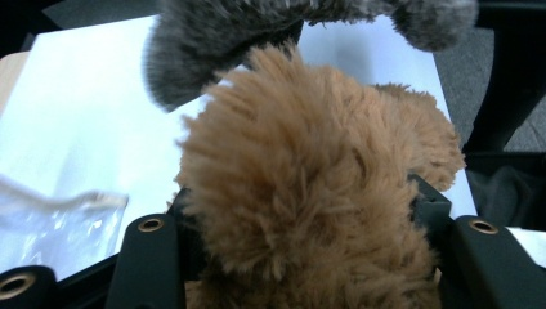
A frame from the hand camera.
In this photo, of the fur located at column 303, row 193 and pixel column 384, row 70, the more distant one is pixel column 384, row 70.
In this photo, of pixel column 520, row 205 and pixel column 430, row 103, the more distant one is pixel column 520, row 205.
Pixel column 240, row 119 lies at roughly 7.6cm from the camera.
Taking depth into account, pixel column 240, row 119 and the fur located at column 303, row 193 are 2.6cm apart.
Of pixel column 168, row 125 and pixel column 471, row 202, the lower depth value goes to pixel column 471, row 202.
